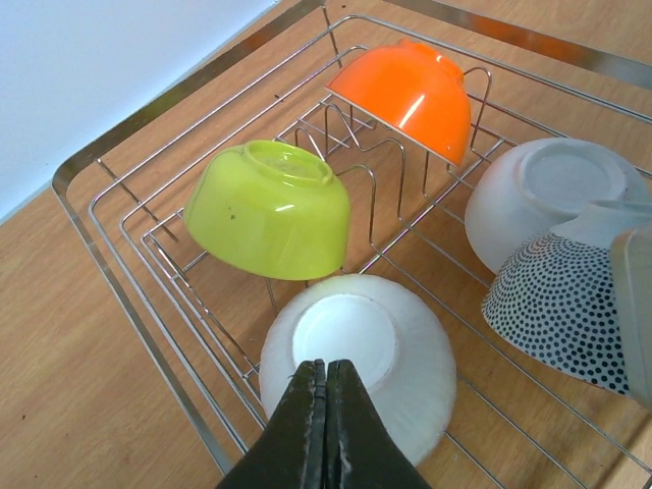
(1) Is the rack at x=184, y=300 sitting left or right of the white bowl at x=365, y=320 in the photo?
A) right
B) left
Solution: B
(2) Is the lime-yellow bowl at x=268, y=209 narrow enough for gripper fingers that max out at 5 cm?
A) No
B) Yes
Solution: A
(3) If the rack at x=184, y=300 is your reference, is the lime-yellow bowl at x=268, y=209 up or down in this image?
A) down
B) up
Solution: B
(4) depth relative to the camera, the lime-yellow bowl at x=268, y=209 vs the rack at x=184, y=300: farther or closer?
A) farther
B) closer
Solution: B
